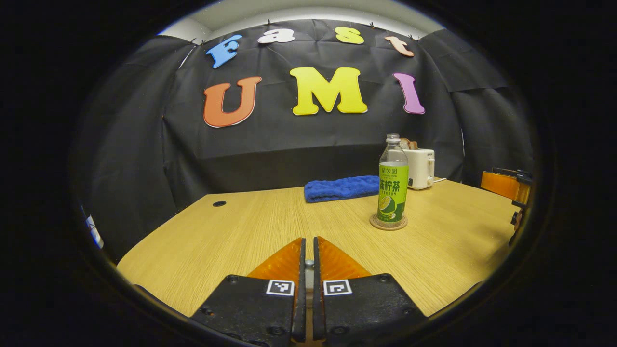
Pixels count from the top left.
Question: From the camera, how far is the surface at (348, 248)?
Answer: 224 mm

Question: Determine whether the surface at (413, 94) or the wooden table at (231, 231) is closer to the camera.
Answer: the wooden table at (231, 231)

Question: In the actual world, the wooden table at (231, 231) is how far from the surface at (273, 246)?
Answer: 119 mm

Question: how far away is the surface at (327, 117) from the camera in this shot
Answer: 581 mm

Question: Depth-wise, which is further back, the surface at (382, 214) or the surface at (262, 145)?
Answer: the surface at (262, 145)

